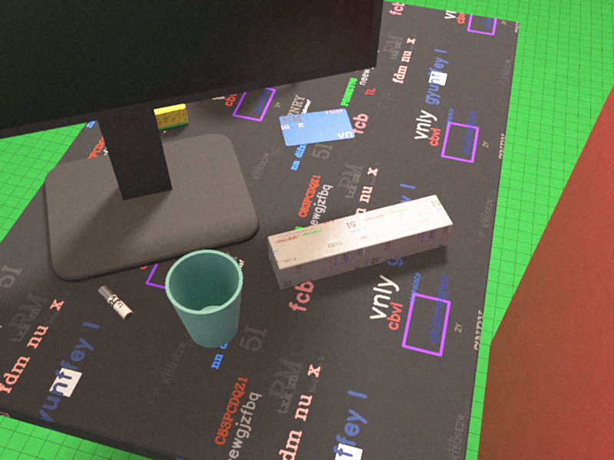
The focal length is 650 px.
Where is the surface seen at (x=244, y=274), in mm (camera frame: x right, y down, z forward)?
(-65, 46, 671)

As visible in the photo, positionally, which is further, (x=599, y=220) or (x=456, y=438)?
(x=599, y=220)

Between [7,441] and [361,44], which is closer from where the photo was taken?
[361,44]

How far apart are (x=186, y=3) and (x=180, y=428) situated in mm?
367

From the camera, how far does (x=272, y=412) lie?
22.81 inches

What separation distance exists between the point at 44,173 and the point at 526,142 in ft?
5.016

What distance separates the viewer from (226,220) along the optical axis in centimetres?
70.3

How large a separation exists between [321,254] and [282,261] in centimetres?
4.0

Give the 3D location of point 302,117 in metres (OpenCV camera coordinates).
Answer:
(-0.005, -0.142, 0.820)

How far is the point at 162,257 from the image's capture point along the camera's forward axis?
0.673 metres

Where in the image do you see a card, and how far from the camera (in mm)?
[316, 127], 809 mm

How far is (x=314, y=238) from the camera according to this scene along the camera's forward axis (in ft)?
2.151

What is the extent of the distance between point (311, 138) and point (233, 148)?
0.320ft

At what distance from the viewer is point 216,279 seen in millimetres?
615

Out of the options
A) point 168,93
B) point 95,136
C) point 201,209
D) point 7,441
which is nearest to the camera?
point 168,93

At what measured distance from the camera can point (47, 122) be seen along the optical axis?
60.1 centimetres

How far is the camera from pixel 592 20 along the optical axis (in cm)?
254.2

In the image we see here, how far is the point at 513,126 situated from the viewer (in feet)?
7.090

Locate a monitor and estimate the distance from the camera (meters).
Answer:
(141, 76), 0.593 meters
